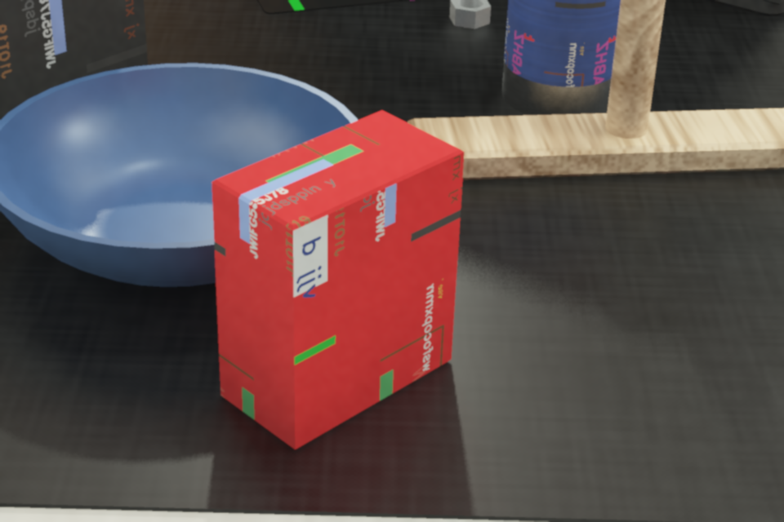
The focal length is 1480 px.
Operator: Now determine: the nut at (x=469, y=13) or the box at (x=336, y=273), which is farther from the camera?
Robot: The nut is more distant.
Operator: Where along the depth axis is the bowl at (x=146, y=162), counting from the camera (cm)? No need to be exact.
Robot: Estimated at 53 centimetres.
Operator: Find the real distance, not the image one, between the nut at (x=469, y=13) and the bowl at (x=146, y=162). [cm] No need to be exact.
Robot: approx 19 centimetres
